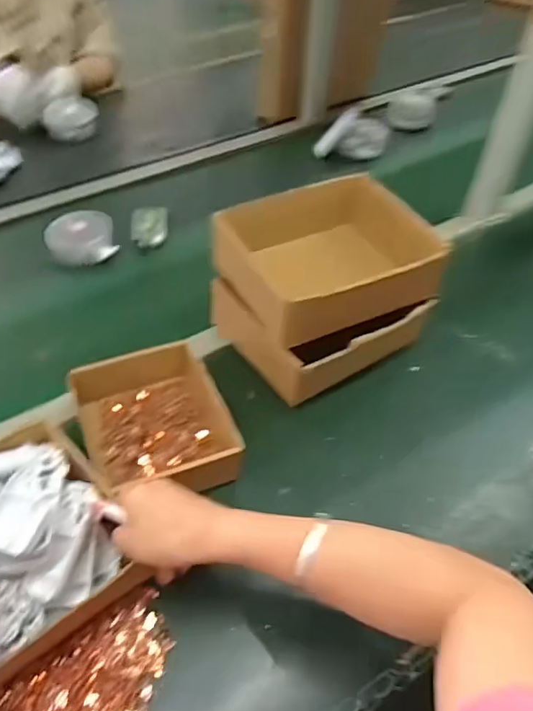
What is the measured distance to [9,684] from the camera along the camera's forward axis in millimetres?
391

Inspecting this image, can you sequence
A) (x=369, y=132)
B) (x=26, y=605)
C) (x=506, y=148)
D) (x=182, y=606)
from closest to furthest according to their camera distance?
1. (x=26, y=605)
2. (x=182, y=606)
3. (x=506, y=148)
4. (x=369, y=132)

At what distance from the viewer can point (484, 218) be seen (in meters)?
0.890

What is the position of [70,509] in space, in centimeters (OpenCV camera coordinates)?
(-16.8, 13.2, 44.2)

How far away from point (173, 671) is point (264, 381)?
0.326 meters

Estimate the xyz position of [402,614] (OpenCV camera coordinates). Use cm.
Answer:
(9.2, 17.6, 35.5)

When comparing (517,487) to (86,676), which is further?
(517,487)

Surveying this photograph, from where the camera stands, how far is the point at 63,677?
15.70 inches

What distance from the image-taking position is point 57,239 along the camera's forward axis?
769 mm

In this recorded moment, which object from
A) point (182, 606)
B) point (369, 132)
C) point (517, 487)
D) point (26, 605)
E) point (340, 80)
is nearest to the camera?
point (26, 605)

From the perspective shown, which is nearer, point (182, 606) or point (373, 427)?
point (182, 606)

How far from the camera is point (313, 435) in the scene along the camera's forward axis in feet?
1.960

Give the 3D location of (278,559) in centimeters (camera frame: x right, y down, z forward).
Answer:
(0.8, 14.8, 37.9)

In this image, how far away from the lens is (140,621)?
0.436m

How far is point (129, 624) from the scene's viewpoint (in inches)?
17.00

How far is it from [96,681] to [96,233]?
0.584 metres

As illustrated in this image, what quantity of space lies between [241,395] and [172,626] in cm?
25.8

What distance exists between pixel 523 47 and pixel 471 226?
0.756 ft

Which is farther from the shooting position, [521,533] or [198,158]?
[198,158]

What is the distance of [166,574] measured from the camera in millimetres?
434

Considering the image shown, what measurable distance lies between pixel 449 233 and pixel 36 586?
78.8 cm

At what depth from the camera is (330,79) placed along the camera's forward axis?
46.46 inches

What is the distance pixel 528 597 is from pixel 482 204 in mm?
684
